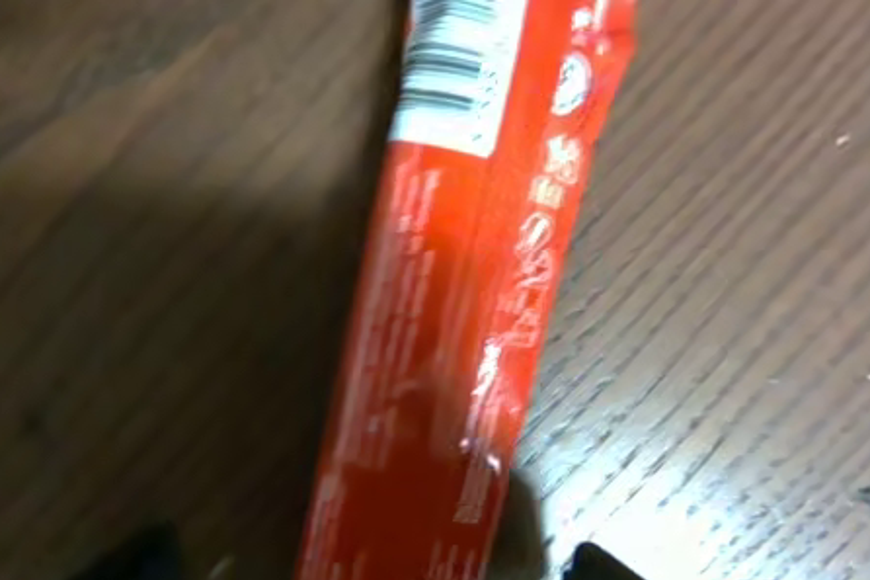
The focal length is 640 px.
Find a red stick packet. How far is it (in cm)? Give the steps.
Pixel: (441, 393)
Edges: (350, 330), (538, 369)
Apparent size = √((538 - 350)² + (369 - 330)²) = 192 px
Physical size ≈ 2.7 cm
Depth = focal length · physical size / apparent size = 640 · 2.7 / 192 = 9.0 cm
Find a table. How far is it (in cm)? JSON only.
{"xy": [24, 256], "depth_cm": 9.0}
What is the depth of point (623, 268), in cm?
9.7
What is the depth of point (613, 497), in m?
0.102
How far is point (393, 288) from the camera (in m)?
0.083
